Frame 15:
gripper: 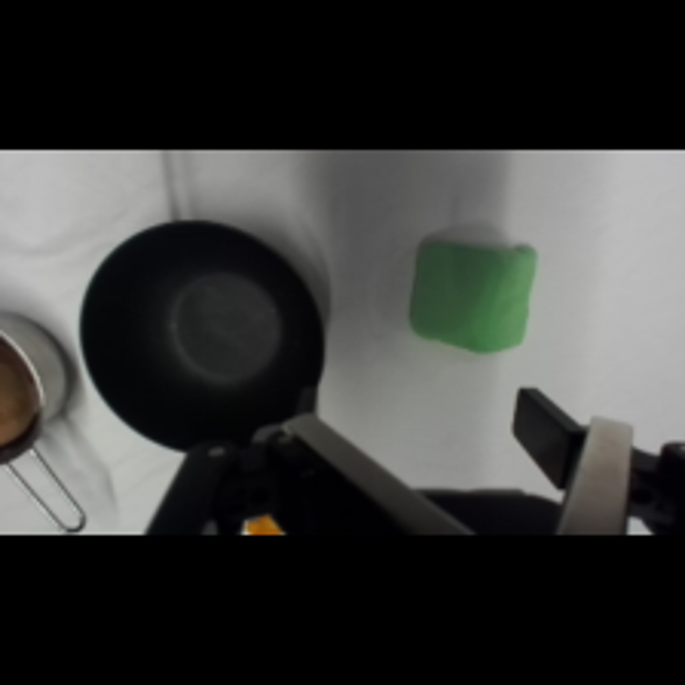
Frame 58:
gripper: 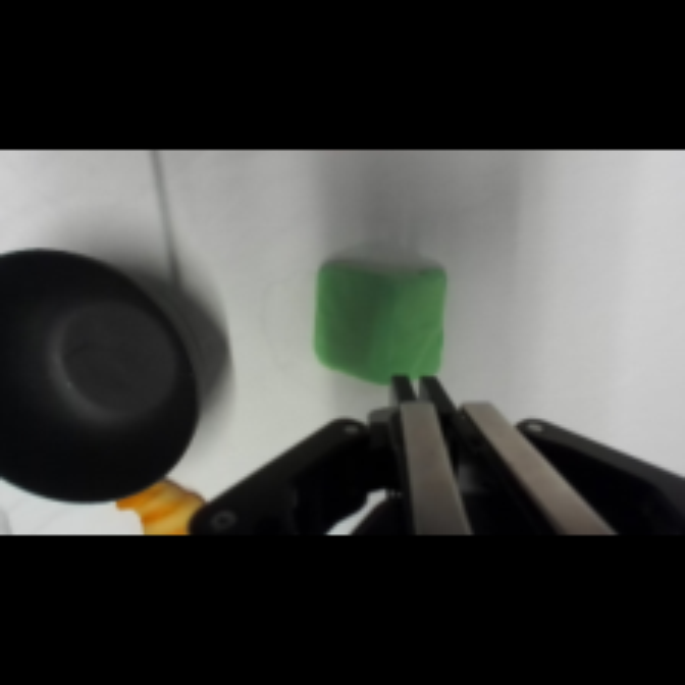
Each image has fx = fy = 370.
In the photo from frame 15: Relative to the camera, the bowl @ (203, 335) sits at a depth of 32 cm.
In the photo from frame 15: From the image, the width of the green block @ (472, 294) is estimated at 9 cm.
